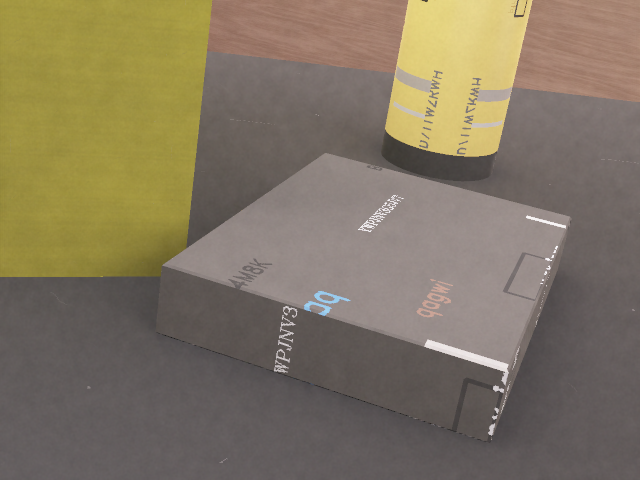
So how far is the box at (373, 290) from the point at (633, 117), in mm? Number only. 499
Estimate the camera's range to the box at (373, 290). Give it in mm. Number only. 337
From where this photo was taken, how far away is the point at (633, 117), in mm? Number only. 766
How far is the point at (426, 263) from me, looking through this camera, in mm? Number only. 366
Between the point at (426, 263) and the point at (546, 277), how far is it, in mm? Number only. 47
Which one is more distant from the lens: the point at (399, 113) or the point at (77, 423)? point at (399, 113)
